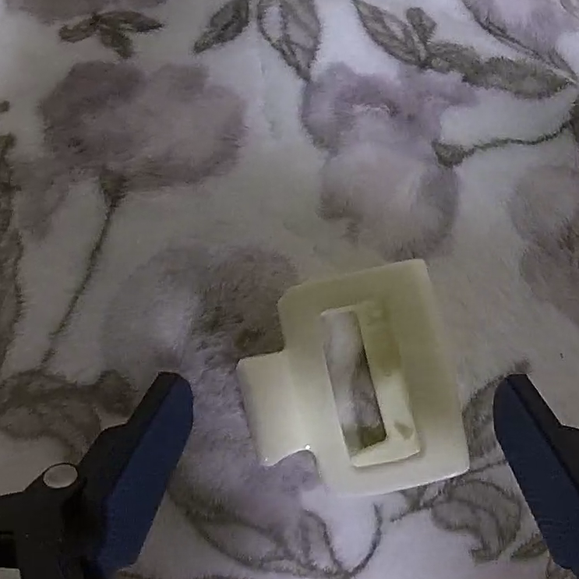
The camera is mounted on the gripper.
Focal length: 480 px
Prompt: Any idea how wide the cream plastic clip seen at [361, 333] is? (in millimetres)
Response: The physical width of the cream plastic clip seen at [361, 333] comes out to 46 mm.

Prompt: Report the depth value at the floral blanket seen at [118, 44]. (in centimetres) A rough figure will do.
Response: Relative to the camera, the floral blanket seen at [118, 44] sits at a depth of 13 cm.

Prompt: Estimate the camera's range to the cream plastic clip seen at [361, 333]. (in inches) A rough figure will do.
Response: Along the camera's viewing axis, the cream plastic clip seen at [361, 333] is 5 in out.

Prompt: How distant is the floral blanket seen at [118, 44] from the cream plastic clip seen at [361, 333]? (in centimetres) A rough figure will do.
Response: The distance of the cream plastic clip seen at [361, 333] from the floral blanket seen at [118, 44] is about 12 cm.

